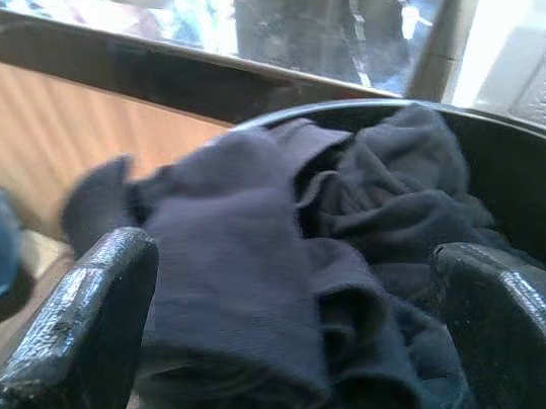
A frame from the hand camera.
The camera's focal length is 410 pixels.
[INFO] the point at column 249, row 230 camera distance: 14 cm.
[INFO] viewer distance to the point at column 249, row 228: 14 cm.
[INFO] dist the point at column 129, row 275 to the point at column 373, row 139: 17 cm.
